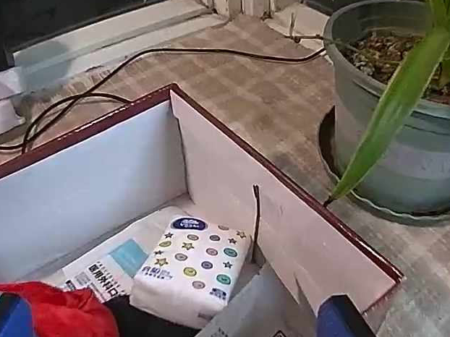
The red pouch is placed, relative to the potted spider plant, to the left in this shot.
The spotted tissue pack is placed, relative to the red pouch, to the right in this shot.
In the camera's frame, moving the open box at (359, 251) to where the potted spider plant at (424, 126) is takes 7 cm right, 6 cm up and 6 cm forward.
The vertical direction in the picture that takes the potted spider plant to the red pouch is down.
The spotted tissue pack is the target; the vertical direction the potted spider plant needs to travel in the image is down.
